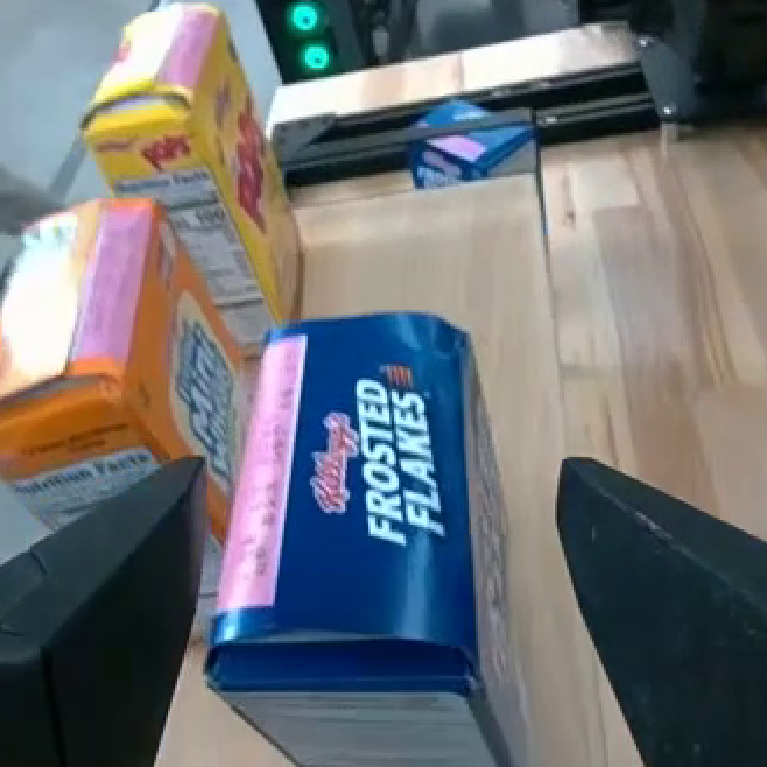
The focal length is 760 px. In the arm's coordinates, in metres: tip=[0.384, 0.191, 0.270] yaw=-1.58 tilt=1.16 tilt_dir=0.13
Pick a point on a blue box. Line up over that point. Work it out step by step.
Blue box: pixel (362, 658)
Going straight down, the gripper lands at: (405, 520)
Offset right in the image ≈ -0.009 m
Offset up in the image ≈ -0.019 m
Image right, in the arm's axes = (cos(yaw), sin(yaw)) = (cos(-1.58), sin(-1.58)) = (-0.009, -1.000)
Image up, in the arm's axes = (-sin(yaw), cos(yaw)) = (1.000, -0.009)
Move = offset right × image right + offset up × image up = -0.009 × (-0.009, -1.000) + (-0.019) × (1.000, -0.009) = (-0.019, 0.009) m
Goal = tip + move = (0.384, 0.191) + (-0.019, 0.009) = (0.365, 0.200) m
Distance to move = √((-0.019)² + 0.009²) = 0.021 m
Already lined up (within 0.02 m)? 0.021 ≥ 0.02, so no
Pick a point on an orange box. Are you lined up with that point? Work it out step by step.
Orange box: pixel (99, 399)
Going straight down, the gripper lands at: (405, 520)
Offset right in the image ≈ -0.063 m
Offset up in the image ≈ 0.042 m
Image right, in the arm's axes = (cos(yaw), sin(yaw)) = (cos(-1.58), sin(-1.58)) = (-0.009, -1.000)
Image up, in the arm's axes = (-sin(yaw), cos(yaw)) = (1.000, -0.009)
Move = offset right × image right + offset up × image up = -0.063 × (-0.009, -1.000) + 0.042 × (1.000, -0.009) = (0.043, 0.063) m
Goal = tip + move = (0.384, 0.191) + (0.043, 0.063) = (0.427, 0.254) m
Distance to move = √(0.043² + 0.063²) = 0.076 m
Lined up (within 0.02 m)? 0.076 ≥ 0.02, so no
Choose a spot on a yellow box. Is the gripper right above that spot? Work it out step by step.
Yellow box: pixel (171, 127)
Going straight down, the gripper lands at: (405, 520)
Offset right in the image ≈ -0.064 m
Offset up in the image ≈ 0.159 m
Image right, in the arm's axes = (cos(yaw), sin(yaw)) = (cos(-1.58), sin(-1.58)) = (-0.009, -1.000)
Image up, in the arm's axes = (-sin(yaw), cos(yaw)) = (1.000, -0.009)
Move = offset right × image right + offset up × image up = -0.064 × (-0.009, -1.000) + 0.159 × (1.000, -0.009) = (0.160, 0.063) m
Goal = tip + move = (0.384, 0.191) + (0.160, 0.063) = (0.544, 0.254) m
Distance to move = √(0.160² + 0.063²) = 0.172 m
Lined up (within 0.02 m)? 0.172 ≥ 0.02, so no
